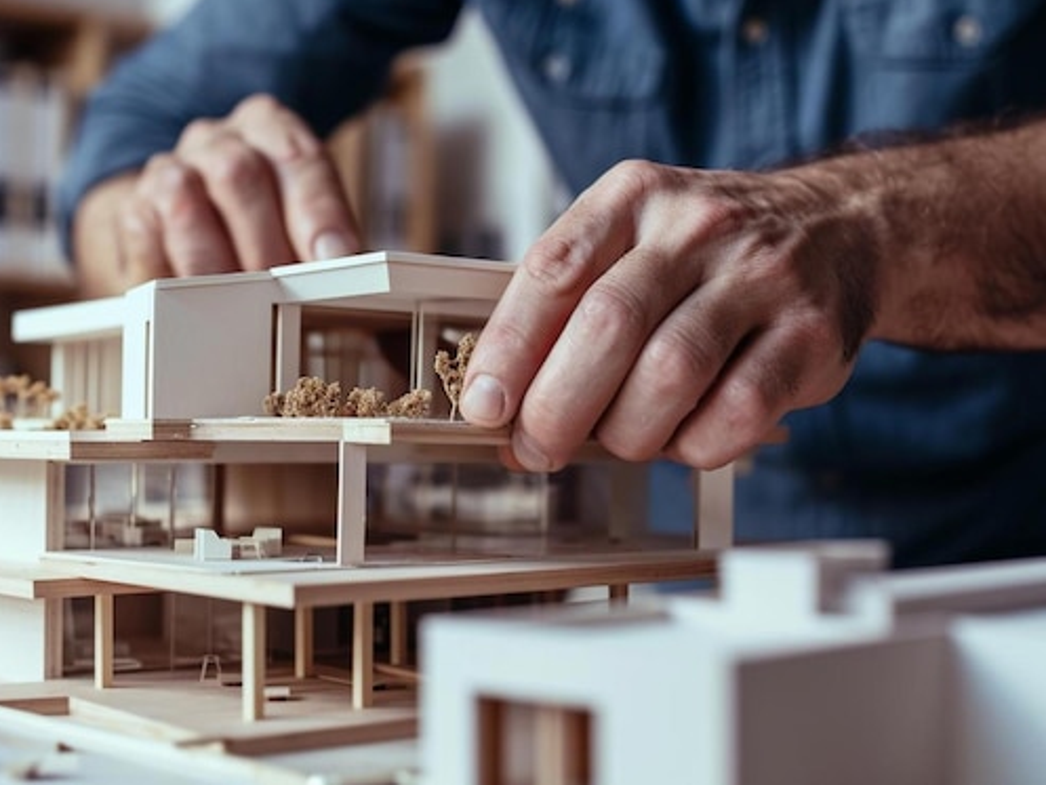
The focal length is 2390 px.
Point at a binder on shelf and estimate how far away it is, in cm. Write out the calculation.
Location: (17, 171)
Edges: (15, 274), (19, 64)
Size in pixels = sqrt((19 - 15)**2 + (274 - 64)**2) = 210 px
Physical size ~ 29.0 cm
Depth = focal length * physical size / size in pixels = 2390 * 29.0 / 210 = 330.0 cm
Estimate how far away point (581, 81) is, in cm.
202.2
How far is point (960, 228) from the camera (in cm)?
149.9
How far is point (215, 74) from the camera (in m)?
2.23
